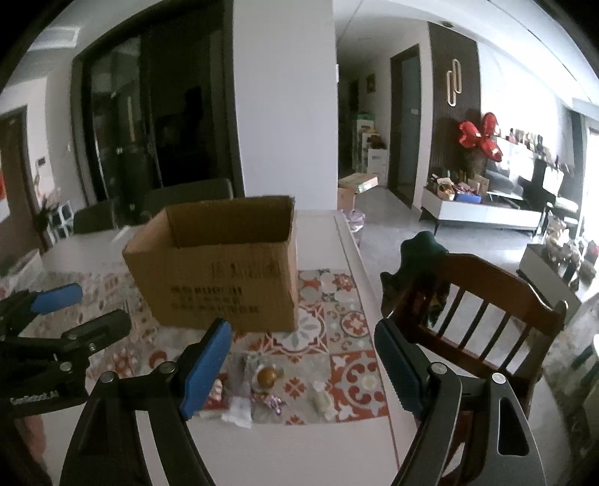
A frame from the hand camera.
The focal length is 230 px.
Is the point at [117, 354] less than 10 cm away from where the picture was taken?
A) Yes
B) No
B) No
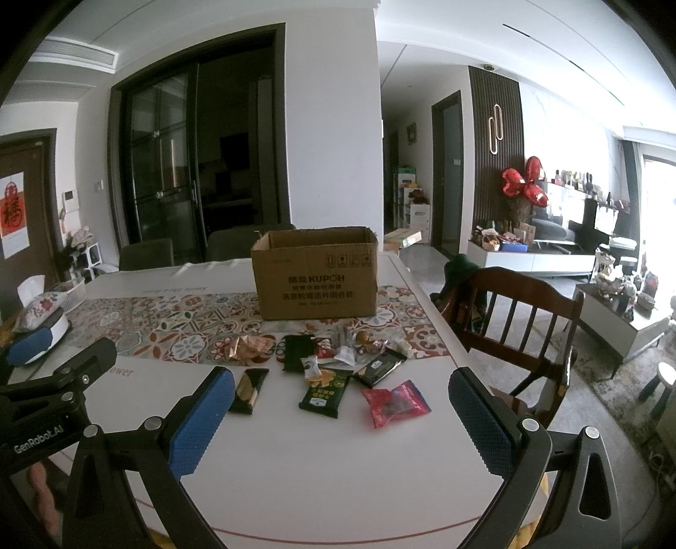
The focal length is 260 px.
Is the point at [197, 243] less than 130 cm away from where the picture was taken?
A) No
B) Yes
A) No
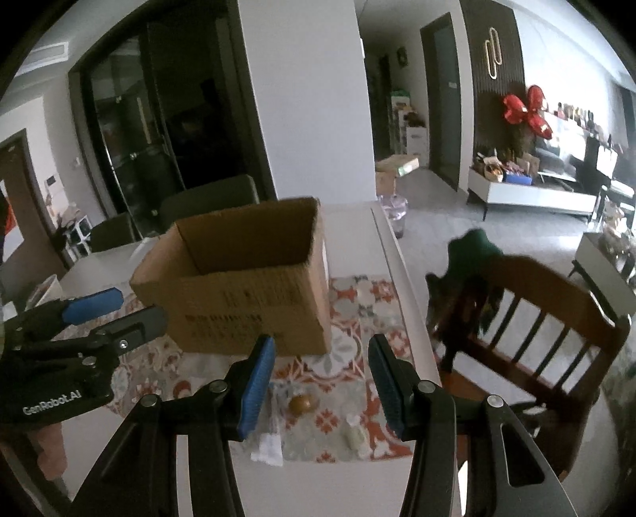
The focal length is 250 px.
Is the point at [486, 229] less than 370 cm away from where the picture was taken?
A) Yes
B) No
A) Yes
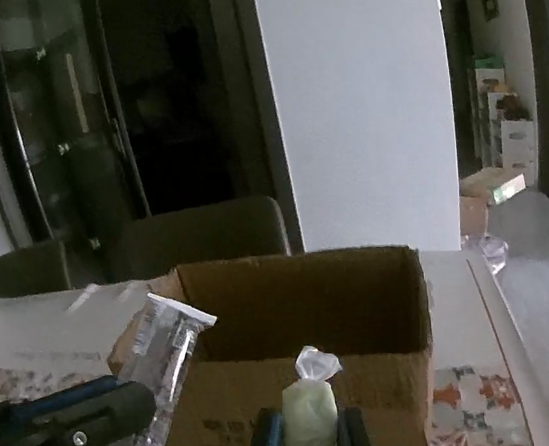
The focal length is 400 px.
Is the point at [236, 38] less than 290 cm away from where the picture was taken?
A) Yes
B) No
A) Yes
